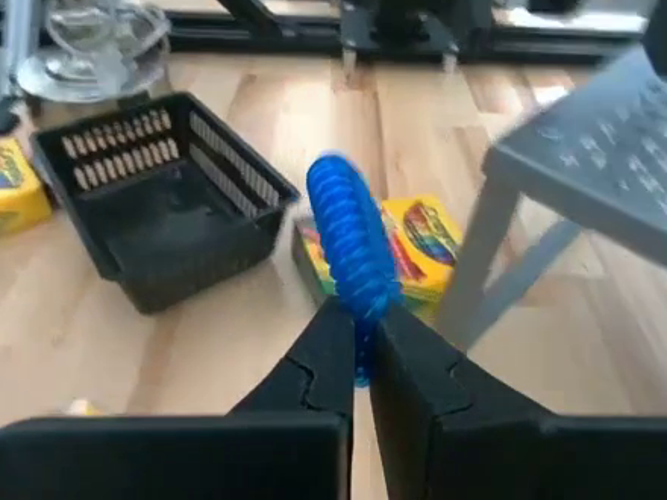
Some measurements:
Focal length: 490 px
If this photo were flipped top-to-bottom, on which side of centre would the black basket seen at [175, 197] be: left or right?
left
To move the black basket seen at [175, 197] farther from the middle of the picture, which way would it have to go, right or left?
left
